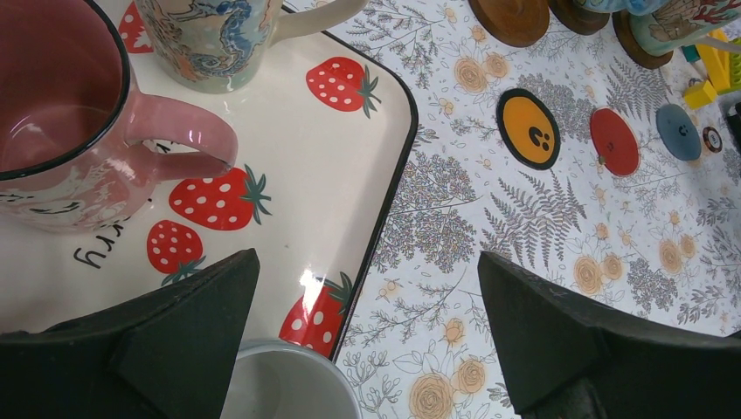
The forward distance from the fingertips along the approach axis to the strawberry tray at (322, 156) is 14.2cm.
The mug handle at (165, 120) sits 15.3cm from the camera.
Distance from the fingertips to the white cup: 12.0cm.
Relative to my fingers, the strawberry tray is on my left.
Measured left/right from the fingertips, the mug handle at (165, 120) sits 8.3cm left.
